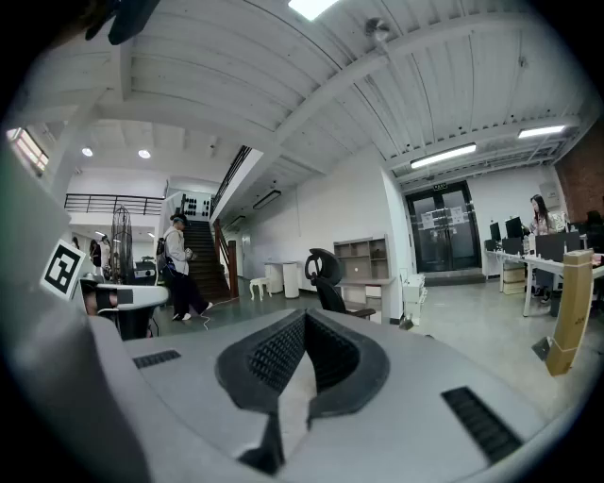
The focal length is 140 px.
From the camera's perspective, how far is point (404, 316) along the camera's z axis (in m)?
1.827

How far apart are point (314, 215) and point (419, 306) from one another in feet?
8.273

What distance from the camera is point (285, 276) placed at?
2.934m

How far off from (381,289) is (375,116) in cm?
235.9

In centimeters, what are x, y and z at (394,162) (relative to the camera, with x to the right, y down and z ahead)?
(181.6, -155.6, 238.7)

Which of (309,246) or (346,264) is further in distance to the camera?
(309,246)

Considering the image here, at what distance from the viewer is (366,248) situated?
6.982ft

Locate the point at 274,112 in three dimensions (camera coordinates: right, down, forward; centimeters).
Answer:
(-39.4, -164.9, 146.4)

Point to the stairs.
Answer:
[206, 257]

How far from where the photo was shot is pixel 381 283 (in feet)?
5.240

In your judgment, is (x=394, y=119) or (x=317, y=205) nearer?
(x=394, y=119)

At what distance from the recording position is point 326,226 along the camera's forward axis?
2.785 metres

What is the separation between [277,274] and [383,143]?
3.488 metres

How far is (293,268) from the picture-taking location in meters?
2.958

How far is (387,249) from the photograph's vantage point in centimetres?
184.3

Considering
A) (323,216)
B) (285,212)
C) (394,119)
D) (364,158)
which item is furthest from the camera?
(285,212)

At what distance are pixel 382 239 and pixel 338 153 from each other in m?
1.726

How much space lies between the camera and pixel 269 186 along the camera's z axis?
11.094 ft
